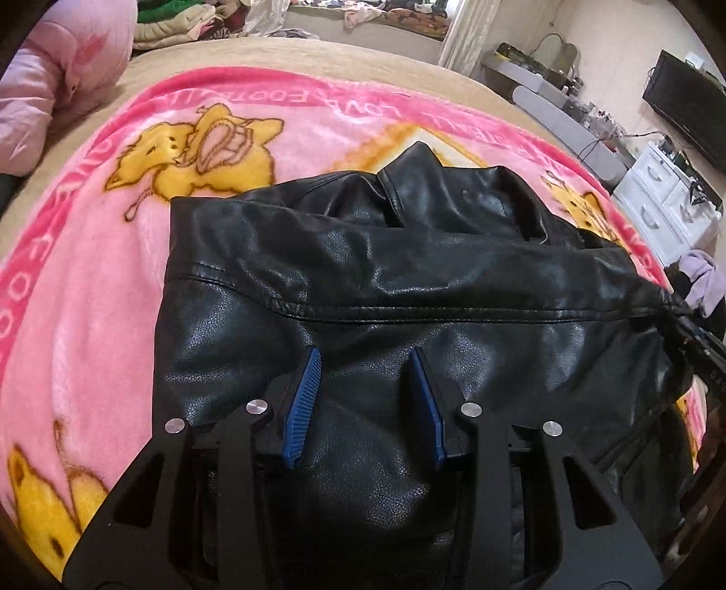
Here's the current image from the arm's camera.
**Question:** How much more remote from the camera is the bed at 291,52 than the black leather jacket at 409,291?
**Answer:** 535 mm

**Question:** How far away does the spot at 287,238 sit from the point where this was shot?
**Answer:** 125 mm

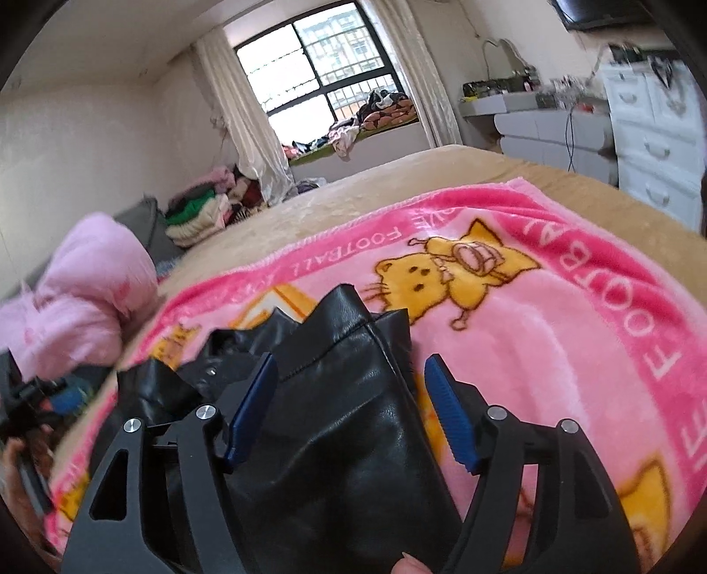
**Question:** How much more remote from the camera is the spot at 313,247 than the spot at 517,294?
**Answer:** 364 mm

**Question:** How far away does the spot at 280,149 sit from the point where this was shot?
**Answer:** 2391 mm

